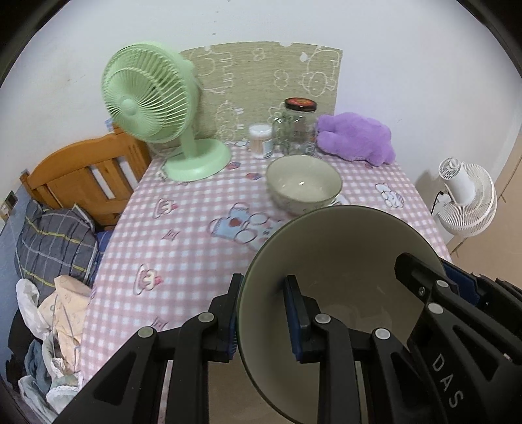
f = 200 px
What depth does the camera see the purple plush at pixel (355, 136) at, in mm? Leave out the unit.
420
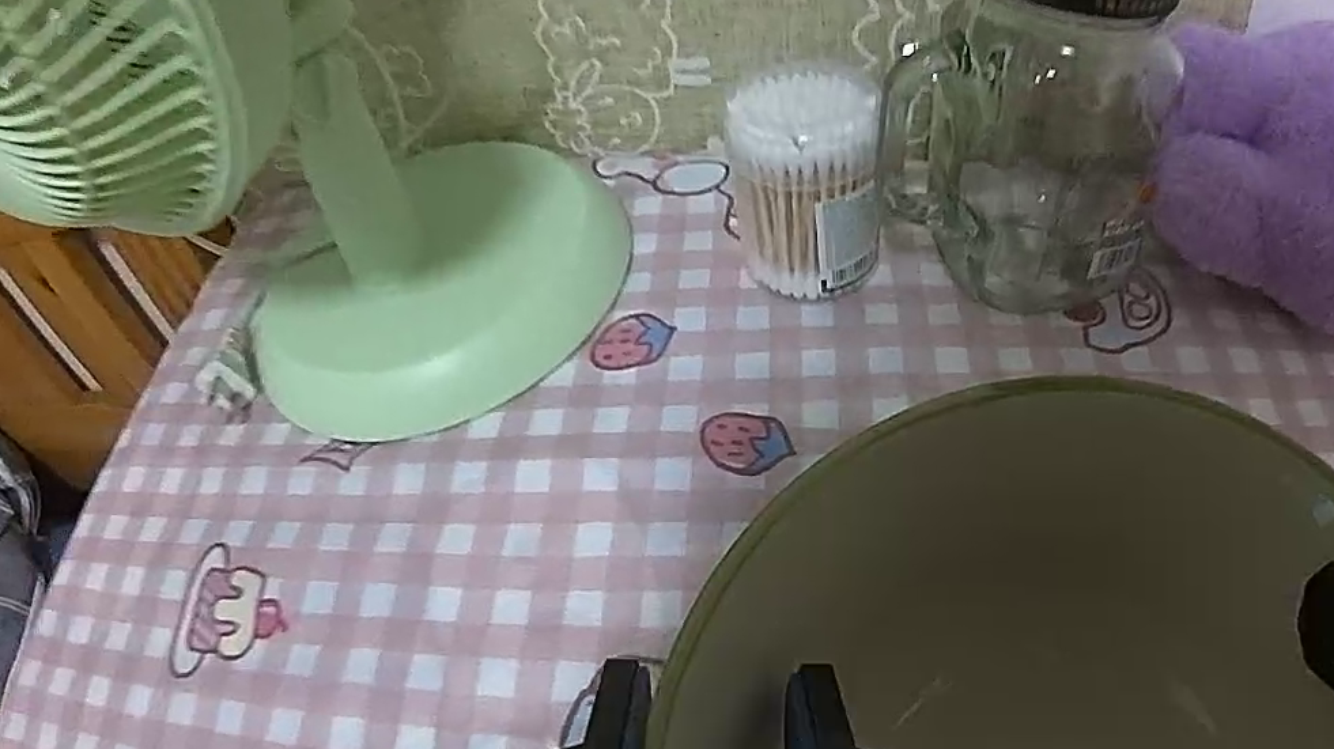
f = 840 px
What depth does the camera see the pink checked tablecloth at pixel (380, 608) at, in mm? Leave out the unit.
261
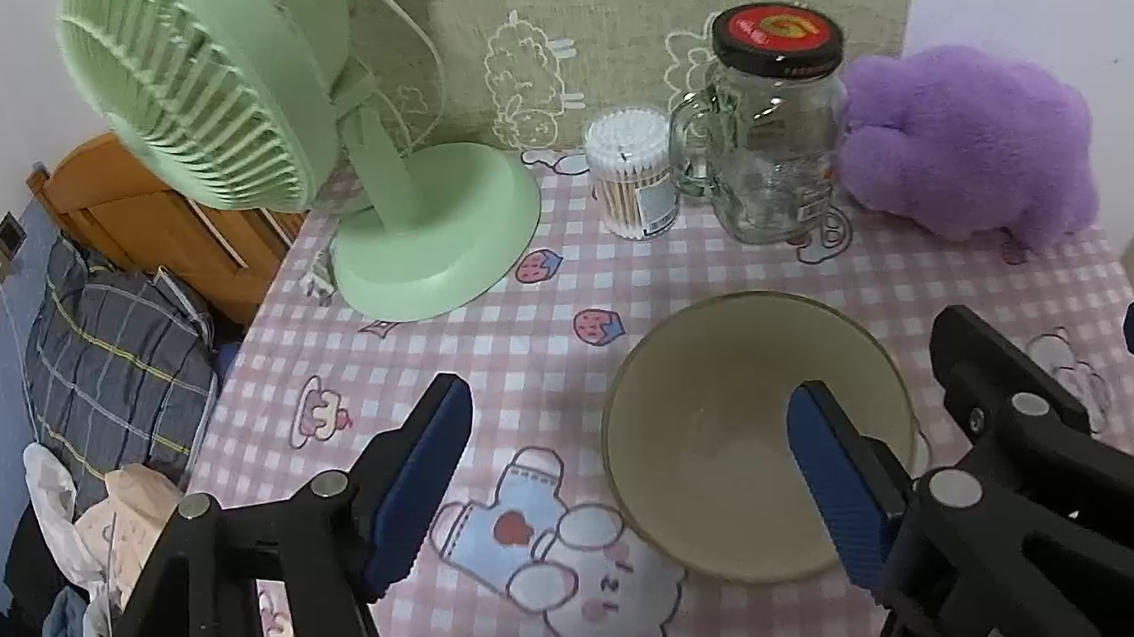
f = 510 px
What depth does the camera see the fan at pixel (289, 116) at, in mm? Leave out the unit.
164
